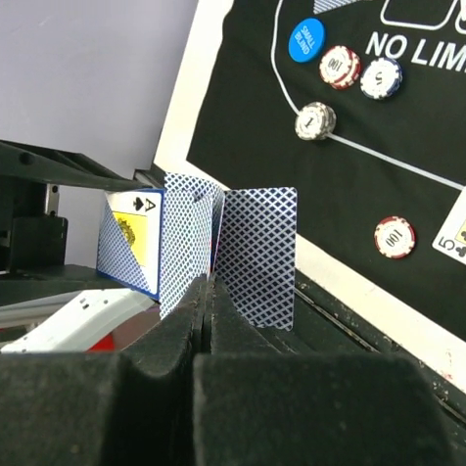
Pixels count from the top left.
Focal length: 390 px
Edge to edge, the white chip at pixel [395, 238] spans 1.5 in.
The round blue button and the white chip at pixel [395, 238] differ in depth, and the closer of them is the white chip.
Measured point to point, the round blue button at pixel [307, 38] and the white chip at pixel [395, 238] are 10.3 in apart.
